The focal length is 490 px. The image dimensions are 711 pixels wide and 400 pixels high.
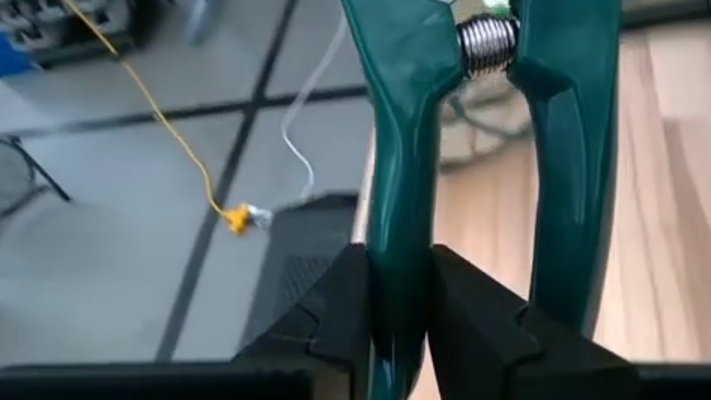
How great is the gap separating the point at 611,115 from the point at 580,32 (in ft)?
0.051

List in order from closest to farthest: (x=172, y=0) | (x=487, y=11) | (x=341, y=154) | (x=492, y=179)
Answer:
(x=487, y=11)
(x=492, y=179)
(x=341, y=154)
(x=172, y=0)

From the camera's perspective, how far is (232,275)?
163.6cm

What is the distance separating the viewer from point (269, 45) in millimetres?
2234

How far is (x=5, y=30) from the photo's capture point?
2.734 m

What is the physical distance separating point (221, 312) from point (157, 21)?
197.1 cm

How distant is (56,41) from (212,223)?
1.814 meters

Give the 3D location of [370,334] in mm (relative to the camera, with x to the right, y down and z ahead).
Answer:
(3, 25, 91)

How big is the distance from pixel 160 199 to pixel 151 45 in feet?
3.719

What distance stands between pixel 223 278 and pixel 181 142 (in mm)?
765

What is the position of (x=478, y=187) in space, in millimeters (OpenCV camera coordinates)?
(122, -13, 484)

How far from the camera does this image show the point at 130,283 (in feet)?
5.921

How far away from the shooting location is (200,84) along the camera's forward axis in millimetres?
2289

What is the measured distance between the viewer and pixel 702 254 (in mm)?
378

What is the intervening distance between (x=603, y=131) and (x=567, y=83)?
11 mm

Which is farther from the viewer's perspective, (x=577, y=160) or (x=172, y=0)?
(x=172, y=0)

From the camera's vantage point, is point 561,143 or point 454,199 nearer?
point 561,143

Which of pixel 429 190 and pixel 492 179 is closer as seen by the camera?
pixel 429 190

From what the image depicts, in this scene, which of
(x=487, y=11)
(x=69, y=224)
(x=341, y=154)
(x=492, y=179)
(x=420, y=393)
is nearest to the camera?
(x=487, y=11)

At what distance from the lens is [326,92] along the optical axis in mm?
1921

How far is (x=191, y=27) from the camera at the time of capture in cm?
253.8

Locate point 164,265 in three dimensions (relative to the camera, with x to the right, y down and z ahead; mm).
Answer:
(-699, 238, 1781)

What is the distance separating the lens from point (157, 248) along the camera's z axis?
1844 mm
